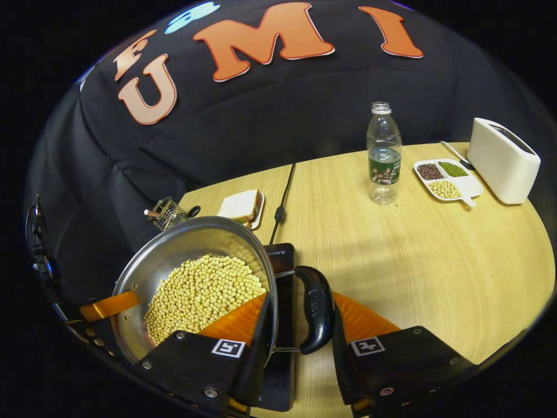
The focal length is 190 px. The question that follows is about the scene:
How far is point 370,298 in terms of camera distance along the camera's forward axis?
0.716 feet

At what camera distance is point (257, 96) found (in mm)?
446

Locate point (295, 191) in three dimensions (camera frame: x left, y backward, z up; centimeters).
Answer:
(-4.3, -46.8, 4.9)

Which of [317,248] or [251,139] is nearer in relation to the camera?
[317,248]

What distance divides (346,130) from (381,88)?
0.208 meters

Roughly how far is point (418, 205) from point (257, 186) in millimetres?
429

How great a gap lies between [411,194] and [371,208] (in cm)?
10.4

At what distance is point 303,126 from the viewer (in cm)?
51.8

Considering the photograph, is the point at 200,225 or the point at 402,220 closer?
the point at 200,225

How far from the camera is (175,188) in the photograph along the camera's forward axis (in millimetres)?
788

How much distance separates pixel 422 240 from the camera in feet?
0.812

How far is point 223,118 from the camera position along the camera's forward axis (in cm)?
50.1

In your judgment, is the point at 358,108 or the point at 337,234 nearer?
the point at 337,234

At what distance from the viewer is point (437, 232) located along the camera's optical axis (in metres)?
0.241

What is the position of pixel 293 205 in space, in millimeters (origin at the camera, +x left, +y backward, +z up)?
(-36, -431, 8)

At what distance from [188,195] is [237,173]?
220 mm

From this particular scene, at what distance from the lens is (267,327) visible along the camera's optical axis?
0.096 m
